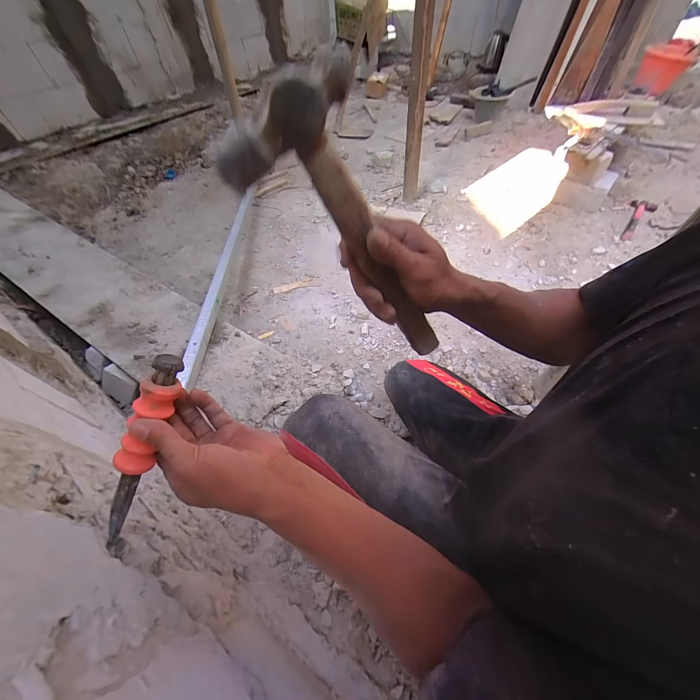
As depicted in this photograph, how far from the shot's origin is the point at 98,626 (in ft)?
0.665

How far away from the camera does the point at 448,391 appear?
1.980 ft

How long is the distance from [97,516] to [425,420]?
19.82 inches

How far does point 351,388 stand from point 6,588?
0.747 m

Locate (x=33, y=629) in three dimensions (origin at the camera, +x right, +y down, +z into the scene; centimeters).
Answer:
(-17.7, 15.6, 16.7)

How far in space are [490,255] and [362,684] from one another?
1.263 meters

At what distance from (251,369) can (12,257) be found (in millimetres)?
1133

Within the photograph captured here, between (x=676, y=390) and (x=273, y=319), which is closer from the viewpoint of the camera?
(x=676, y=390)

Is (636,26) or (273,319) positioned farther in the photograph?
(636,26)

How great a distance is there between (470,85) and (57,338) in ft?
8.742

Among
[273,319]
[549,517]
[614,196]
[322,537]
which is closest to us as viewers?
[549,517]

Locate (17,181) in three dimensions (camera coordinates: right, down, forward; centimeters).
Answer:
(-178.0, -90.0, 160.5)

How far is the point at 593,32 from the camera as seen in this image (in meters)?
1.573

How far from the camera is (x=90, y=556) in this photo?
24.5cm

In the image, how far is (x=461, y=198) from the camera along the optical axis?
4.663 ft

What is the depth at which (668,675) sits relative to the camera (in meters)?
0.115

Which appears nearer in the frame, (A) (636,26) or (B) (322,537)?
(B) (322,537)

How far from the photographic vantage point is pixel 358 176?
155.5 cm

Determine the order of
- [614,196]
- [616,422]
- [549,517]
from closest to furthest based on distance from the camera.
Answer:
[616,422] → [549,517] → [614,196]

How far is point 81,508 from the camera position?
329mm

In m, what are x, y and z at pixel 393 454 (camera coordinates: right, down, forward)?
(0.055, 0.131, 0.377)

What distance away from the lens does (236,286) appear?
3.837 ft

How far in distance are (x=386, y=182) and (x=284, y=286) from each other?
840 mm
